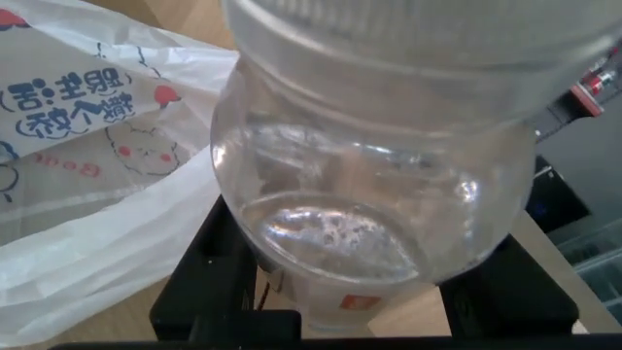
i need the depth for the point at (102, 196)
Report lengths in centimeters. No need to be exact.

The camera is 31 cm from the point at (102, 196).

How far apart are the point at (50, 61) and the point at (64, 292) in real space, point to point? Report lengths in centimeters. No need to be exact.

That's roughly 21 cm.

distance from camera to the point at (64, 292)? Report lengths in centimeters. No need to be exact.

Depth: 21 cm.

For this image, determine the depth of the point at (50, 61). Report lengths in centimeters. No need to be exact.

29 cm, roughly.

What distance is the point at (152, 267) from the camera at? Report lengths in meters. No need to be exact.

I'd estimate 0.25 m.

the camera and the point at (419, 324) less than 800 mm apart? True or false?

true

